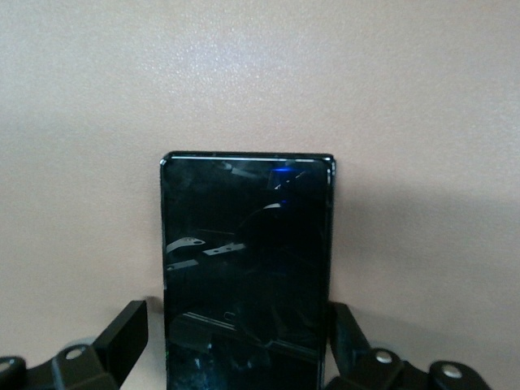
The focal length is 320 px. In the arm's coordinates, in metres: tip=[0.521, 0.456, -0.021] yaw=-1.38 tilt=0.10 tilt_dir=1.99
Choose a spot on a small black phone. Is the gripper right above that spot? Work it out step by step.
Small black phone: at (248, 215)
Spot straight below the gripper: (241, 310)
Error right in the picture ≈ 0.009 m
Error up in the picture ≈ 0.056 m
Picture right, in the arm's axes = (cos(yaw), sin(yaw)) = (cos(-1.38), sin(-1.38)) = (0.190, -0.982)
Picture up, in the arm's axes = (-sin(yaw), cos(yaw)) = (0.982, 0.190)
Move = error right × picture right + error up × picture up = 0.009 × (0.190, -0.982) + 0.056 × (0.982, 0.190) = (0.057, 0.002) m
Target = tip + move = (0.521, 0.456) + (0.057, 0.002) = (0.578, 0.458) m
Length of the move = √(0.057² + 0.002²) = 0.057 m
Lined up (within 0.02 m)? 0.057 ≥ 0.02, so no
